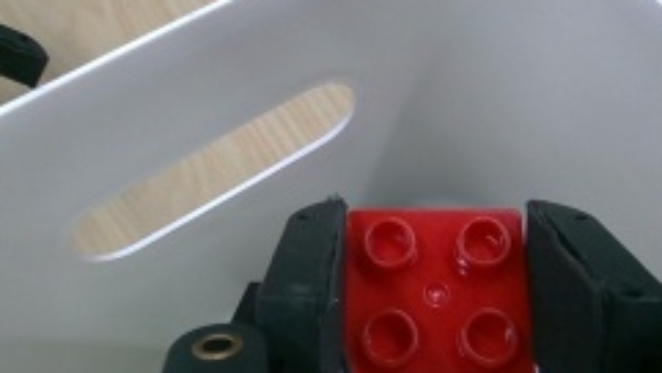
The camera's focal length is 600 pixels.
[request] Give me the depth of the red brick at pixel (435, 297). Measure in cm.
[reply] Approx. 10.1 cm
[request] Work out how far the point at (229, 42) is from the camera's viewpoint. Measure in cm.
[reply] Approx. 13.3 cm
[request] need distance the point at (407, 116) to the point at (111, 174)
Measure in cm.
[reply] Approx. 9.0 cm
[request] camera to the point at (111, 174) distance pls
Measure in cm.
[reply] Approx. 14.2 cm
[request] Estimate the camera's range to the point at (407, 116). Measure in cm.
[reply] Approx. 18.8 cm
